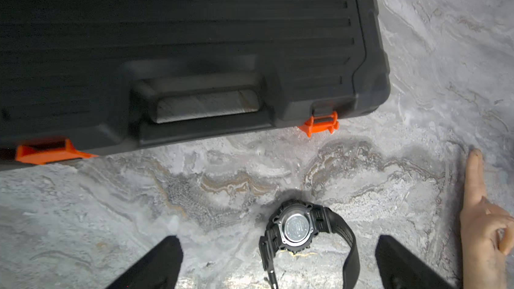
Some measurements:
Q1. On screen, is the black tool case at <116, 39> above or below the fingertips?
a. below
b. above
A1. b

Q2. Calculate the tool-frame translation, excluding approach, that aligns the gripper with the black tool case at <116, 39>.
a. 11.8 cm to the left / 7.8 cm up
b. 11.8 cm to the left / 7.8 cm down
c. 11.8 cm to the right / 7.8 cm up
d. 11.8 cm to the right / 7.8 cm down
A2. a

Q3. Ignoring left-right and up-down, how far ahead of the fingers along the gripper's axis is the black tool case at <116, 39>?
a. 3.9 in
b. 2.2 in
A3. a

